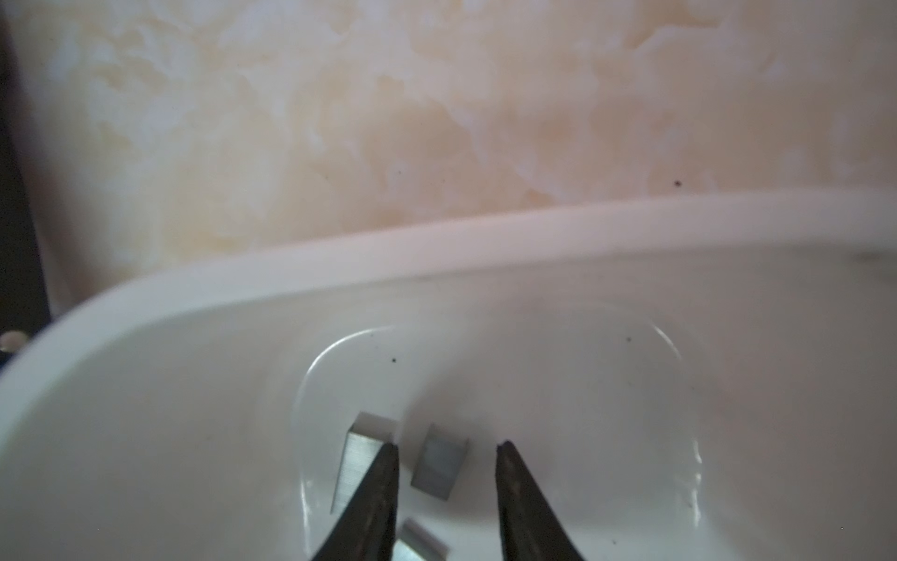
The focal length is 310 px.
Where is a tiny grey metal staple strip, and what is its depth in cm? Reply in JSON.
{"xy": [439, 466], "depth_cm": 10.2}
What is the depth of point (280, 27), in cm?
10.0
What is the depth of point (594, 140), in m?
0.10
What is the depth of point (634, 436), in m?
0.10
